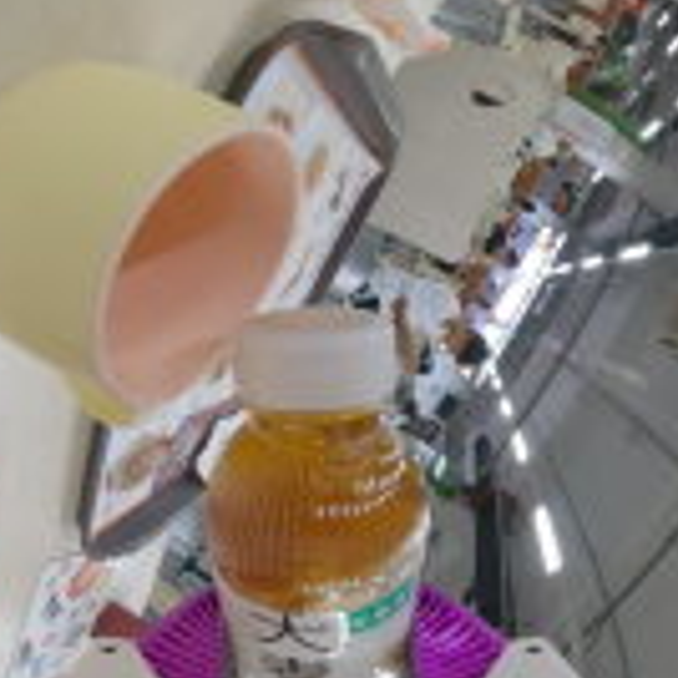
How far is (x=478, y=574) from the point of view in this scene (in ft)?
15.800

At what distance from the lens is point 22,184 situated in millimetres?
76

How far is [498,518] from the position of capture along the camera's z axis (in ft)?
19.098

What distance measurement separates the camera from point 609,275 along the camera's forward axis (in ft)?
20.869

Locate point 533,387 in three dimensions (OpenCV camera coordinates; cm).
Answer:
(346.6, 74.6, 731.8)

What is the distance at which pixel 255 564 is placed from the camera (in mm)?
82

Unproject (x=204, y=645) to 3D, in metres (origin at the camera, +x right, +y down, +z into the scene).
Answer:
(-0.034, 0.076, 0.088)

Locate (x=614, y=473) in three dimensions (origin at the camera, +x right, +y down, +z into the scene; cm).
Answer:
(312.0, 135.7, 409.0)

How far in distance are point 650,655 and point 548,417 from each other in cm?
467.4

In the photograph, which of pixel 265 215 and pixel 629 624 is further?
pixel 629 624

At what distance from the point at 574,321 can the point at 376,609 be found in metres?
8.099

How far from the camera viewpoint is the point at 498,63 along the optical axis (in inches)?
21.04

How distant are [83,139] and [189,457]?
372 millimetres

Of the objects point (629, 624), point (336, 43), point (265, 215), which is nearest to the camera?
point (265, 215)

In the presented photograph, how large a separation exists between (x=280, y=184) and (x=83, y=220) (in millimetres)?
69

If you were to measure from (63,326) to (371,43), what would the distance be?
25.4 cm

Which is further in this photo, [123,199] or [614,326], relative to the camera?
[614,326]

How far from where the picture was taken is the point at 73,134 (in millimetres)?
78

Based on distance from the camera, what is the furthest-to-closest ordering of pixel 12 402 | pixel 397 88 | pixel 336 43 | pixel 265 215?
pixel 397 88 → pixel 336 43 → pixel 12 402 → pixel 265 215

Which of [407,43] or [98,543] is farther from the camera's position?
[98,543]

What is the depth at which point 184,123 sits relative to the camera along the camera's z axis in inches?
3.26

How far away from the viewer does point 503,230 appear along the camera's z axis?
449.4cm

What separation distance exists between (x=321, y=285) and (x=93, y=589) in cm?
39.8
